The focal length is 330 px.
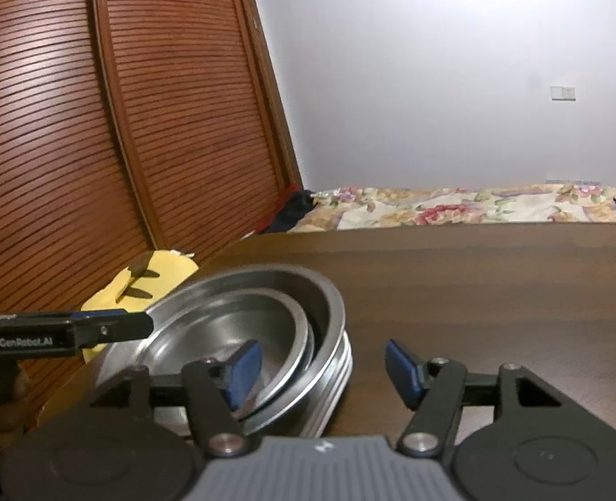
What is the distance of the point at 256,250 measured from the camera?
0.53 m

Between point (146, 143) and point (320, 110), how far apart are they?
160.6 centimetres

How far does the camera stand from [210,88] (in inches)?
43.88

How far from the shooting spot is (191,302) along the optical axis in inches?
9.35

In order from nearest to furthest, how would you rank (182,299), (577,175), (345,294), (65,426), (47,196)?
(65,426)
(182,299)
(345,294)
(47,196)
(577,175)

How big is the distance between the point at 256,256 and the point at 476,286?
0.33 meters

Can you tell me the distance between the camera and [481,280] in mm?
290

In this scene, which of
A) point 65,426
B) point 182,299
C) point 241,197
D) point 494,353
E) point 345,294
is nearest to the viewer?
point 65,426

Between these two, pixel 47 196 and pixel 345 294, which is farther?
pixel 47 196

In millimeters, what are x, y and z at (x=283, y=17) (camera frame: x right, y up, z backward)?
(-204, 1734, -1997)

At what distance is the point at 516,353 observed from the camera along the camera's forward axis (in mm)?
195

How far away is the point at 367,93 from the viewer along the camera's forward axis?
6.627 ft

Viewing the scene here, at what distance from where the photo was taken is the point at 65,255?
70.7 centimetres

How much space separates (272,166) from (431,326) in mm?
1310

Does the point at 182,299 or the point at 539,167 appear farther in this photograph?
the point at 539,167

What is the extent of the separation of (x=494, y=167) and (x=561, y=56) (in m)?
0.92

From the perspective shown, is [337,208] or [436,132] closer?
[337,208]

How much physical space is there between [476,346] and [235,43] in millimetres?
1453

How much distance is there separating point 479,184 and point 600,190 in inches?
39.31

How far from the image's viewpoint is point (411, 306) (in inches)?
11.19

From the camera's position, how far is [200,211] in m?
1.10

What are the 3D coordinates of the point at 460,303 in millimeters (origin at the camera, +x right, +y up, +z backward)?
(134, -46, -267)

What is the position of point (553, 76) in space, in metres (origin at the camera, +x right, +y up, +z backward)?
(1.453, 1.093, -1.366)
